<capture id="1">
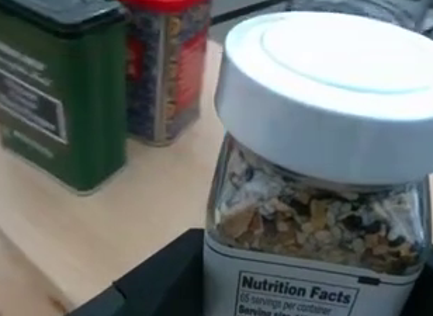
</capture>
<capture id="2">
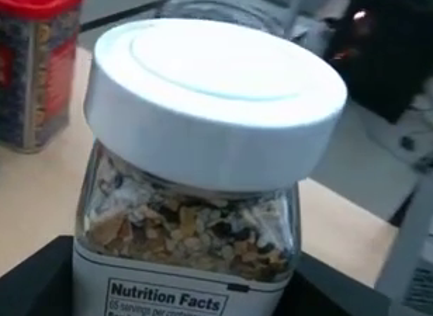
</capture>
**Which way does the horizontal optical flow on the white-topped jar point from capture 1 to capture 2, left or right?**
left

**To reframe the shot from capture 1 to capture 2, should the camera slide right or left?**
right

